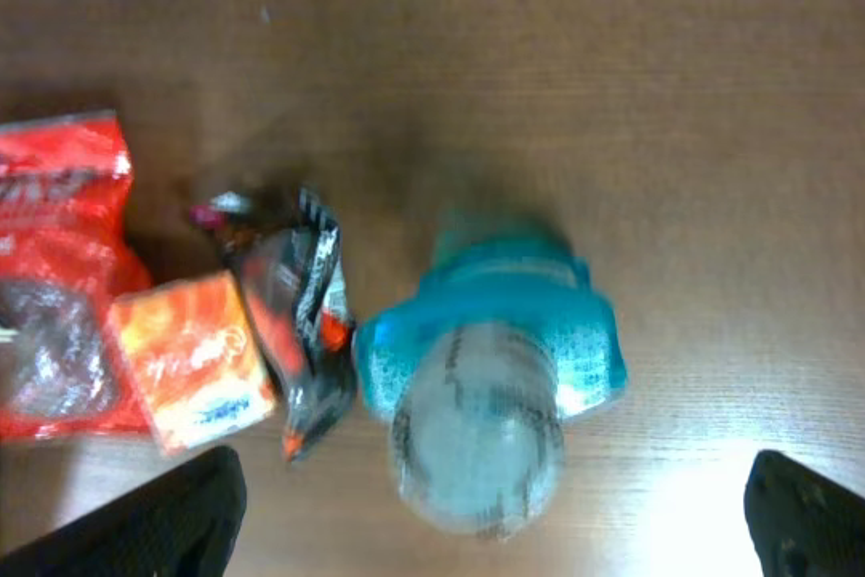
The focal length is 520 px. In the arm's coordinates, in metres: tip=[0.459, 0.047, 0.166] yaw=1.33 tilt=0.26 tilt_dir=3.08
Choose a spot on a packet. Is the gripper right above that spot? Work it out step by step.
Packet: at (60, 262)
Spot straight below the gripper: (490, 477)
Offset right in the picture ≈ -0.205 m
Offset up in the picture ≈ 0.021 m
Picture right, in the arm's axes = (cos(yaw), sin(yaw)) = (cos(1.33), sin(1.33)) = (0.238, 0.971)
Picture up, in the arm's axes = (-sin(yaw), cos(yaw)) = (-0.971, 0.238)
Move = offset right × picture right + offset up × picture up = -0.205 × (0.238, 0.971) + 0.021 × (-0.971, 0.238) = (-0.069, -0.194) m
Goal = tip + move = (0.459, 0.047) + (-0.069, -0.194) = (0.390, -0.147) m
Distance to move = √((-0.069)² + (-0.194)²) = 0.206 m
Lined up (within 0.02 m)? 0.206 ≥ 0.02, so no
